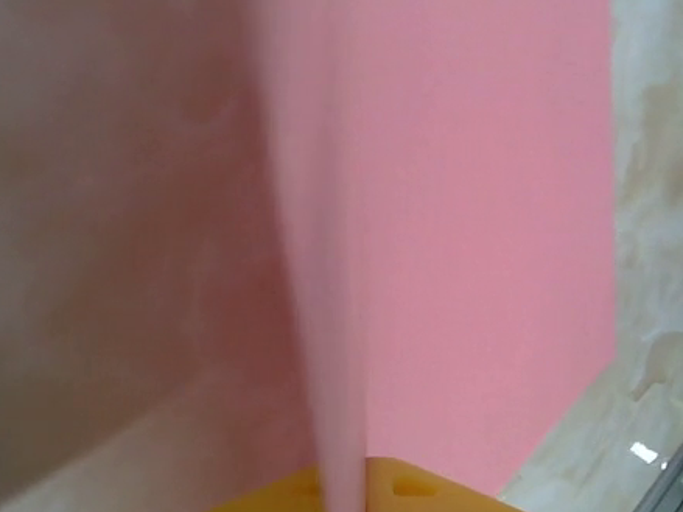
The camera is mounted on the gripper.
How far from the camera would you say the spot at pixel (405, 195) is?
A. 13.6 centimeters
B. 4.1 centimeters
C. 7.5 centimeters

A

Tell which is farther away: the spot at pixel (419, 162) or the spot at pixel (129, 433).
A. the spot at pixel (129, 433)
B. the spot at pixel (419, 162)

B

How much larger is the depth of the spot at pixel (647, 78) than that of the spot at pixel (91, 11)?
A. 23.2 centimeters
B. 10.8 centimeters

B

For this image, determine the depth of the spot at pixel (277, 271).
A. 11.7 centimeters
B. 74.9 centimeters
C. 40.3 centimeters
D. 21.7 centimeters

A

